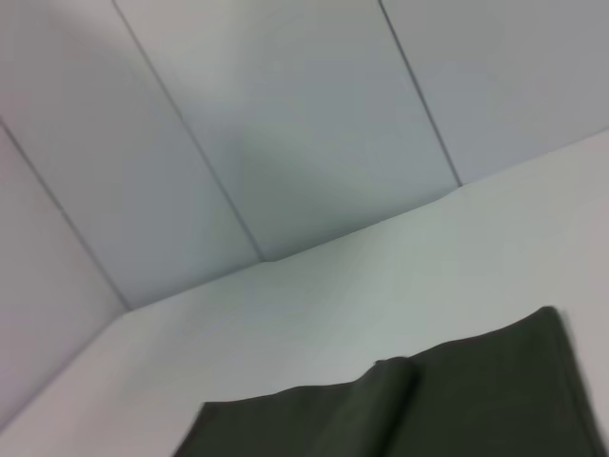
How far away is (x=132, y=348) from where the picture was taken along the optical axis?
101.9cm

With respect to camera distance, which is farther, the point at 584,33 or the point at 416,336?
the point at 584,33

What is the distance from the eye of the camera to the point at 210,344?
0.857 meters

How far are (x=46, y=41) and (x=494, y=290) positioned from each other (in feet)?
2.833

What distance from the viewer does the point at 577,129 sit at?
2.733 feet

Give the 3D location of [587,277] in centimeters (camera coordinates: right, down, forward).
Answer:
(25.9, 4.3, 54.2)

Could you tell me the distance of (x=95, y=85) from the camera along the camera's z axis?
102.4 cm

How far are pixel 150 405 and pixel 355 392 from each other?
0.347 m

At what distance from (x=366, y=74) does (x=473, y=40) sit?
15.9 centimetres

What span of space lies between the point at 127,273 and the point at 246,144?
422 millimetres

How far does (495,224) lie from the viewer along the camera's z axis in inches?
29.21

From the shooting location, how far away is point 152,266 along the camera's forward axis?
1.177 meters

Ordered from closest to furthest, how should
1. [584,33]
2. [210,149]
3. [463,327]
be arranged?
[463,327] < [584,33] < [210,149]

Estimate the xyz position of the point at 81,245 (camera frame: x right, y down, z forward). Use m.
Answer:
(-0.474, 0.028, 1.205)

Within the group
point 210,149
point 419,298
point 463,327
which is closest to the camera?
point 463,327

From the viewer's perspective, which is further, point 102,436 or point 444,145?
point 444,145

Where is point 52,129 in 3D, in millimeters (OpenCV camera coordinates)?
(-481, -192, 1089)

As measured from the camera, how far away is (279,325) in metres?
0.794

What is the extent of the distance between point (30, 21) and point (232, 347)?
0.675 meters

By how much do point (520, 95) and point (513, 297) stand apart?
1.253 ft

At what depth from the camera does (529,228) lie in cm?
68.8

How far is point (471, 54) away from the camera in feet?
2.713

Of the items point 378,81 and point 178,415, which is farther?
point 378,81
